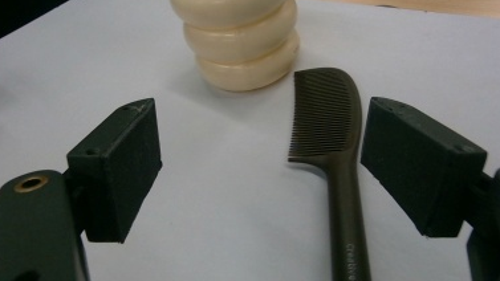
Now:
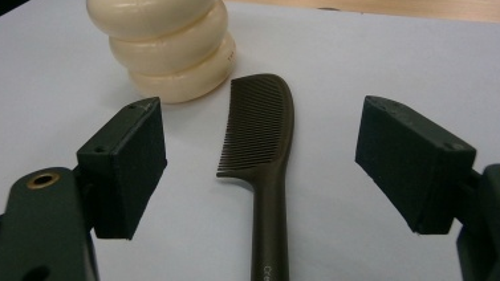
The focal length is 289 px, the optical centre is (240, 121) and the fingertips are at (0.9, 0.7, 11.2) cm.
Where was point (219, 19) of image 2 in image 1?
[289, 13]
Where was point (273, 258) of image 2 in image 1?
[354, 237]
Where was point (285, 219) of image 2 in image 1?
[360, 205]
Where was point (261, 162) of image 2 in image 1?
[332, 150]
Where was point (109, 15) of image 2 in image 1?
[194, 5]
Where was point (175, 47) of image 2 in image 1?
[250, 37]
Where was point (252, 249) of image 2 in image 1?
[330, 229]
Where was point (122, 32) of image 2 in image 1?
[204, 21]
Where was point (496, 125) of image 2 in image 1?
out of view
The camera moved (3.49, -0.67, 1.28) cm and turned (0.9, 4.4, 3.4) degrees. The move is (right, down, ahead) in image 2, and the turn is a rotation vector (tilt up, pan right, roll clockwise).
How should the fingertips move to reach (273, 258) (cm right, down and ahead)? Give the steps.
Same point in image 1: (354, 237)
Lens distortion: small
Without the rotation = (354, 237) rotated by (-0.9, -4.4, -3.4) degrees = (336, 233)
Parallax in x = 336 - 273 = 63 px
Pixels from centre = 336 - 240 = 96 px
Depth = (focal length × move right - pixels from centre × move ahead) / parallax = (289 × 3.49 - 96 × 1.28) / 63 = (1008.61 - 122.88) / 63 = 885.73 / 63 = 14.1 cm
Right of the camera = (x - centre x) × depth / focal length = (273 - 240) × 14.1 / 289 = 1.6 cm
Down from the camera = (y - centre y) × depth / focal length = (258 - 121) × 14.1 / 289 = 6.7 cm
From the fingertips = (right, down, depth) - fingertips = (1.6, 6.7, 14.1) - (0.9, 0.7, 11.2) = (0.7, 6.0, 2.9) cm
Between the fingers? no
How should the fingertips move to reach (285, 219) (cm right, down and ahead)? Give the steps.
Same point in image 1: (360, 205)
Lens distortion: small
Without the rotation = (360, 205) rotated by (-0.9, -4.4, -3.4) degrees = (340, 201)
Parallax in x = 340 - 285 = 55 px
Pixels from centre = 340 - 240 = 100 px
Depth = (focal length × move right - pixels from centre × move ahead) / parallax = (289 × 3.49 - 100 × 1.28) / 55 = (1008.61 - 128) / 55 = 880.61 / 55 = 16.0 cm
Right of the camera = (x - centre x) × depth / focal length = (285 - 240) × 16.0 / 289 = 2.5 cm
Down from the camera = (y - centre y) × depth / focal length = (219 - 121) × 16.0 / 289 = 5.4 cm
From the fingertips = (right, down, depth) - fingertips = (2.5, 5.4, 16.0) - (0.9, 0.7, 11.2) = (1.6, 4.7, 4.8) cm
Between the fingers? no
